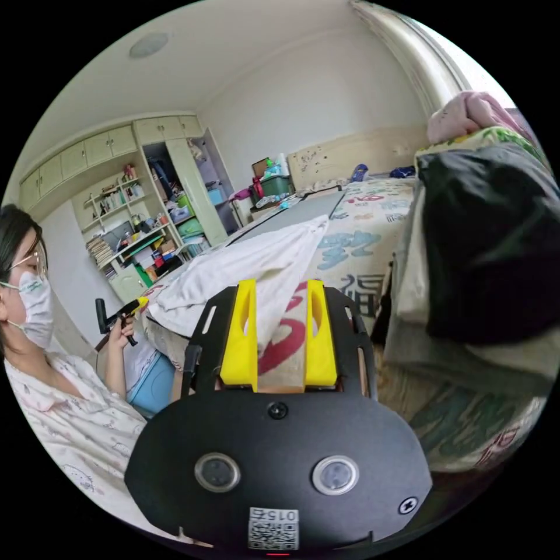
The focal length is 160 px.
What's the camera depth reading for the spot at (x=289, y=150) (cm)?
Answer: Maybe 220 cm.
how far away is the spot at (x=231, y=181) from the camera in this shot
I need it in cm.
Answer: Estimated at 295 cm.
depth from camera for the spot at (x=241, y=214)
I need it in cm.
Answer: About 275 cm from the camera.
